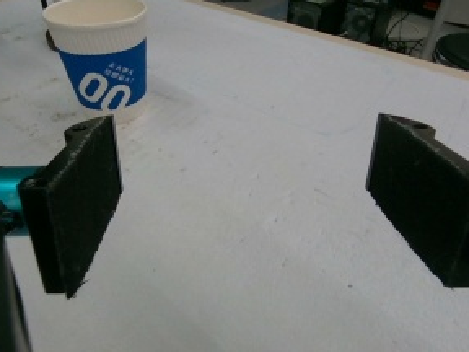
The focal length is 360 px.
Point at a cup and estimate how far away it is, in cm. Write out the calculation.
Location: (103, 48)
Edge pixels: (62, 59), (145, 59)
Size in the image = 145 - 62 = 83 px
Physical size: about 6.4 cm
Distance = focal length * physical size / size in the image = 360 * 6.4 / 83 = 27.8 cm
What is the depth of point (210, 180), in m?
0.260
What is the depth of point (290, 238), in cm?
22.1
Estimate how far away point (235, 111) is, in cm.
33.2
